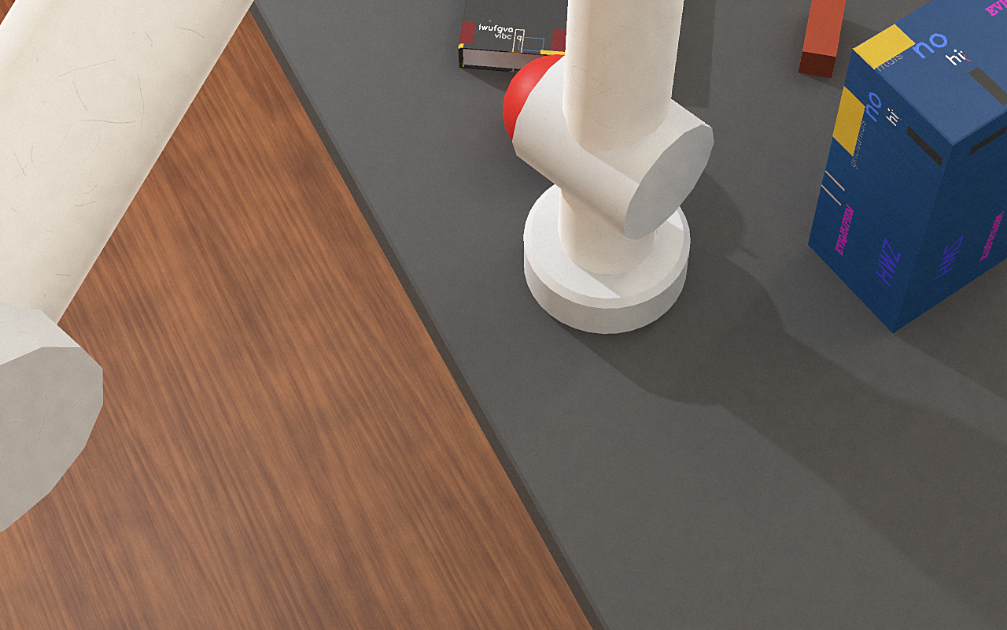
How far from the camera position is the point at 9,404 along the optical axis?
493mm

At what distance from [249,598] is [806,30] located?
0.911m

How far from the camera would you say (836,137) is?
1.002 m

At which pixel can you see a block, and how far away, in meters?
(822, 38), 1.147 meters

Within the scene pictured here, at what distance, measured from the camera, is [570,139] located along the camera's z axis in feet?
3.144

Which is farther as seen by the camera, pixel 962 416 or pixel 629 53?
pixel 962 416

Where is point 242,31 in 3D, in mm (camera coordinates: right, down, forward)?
(-301, -327, 2186)

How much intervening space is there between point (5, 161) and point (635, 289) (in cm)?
58.0

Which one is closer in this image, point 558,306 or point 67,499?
point 558,306

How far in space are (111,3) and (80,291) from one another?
5.066 ft

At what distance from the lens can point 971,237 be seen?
3.359 feet

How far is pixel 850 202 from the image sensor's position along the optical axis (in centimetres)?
102.6

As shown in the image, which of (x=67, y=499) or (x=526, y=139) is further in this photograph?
(x=67, y=499)

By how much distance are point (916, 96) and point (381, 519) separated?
1.037 meters

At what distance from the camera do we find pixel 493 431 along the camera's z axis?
1038 millimetres

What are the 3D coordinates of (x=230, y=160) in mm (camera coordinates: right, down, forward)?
(-301, -170, 2091)

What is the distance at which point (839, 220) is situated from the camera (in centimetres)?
104.6

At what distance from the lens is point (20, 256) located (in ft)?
1.637
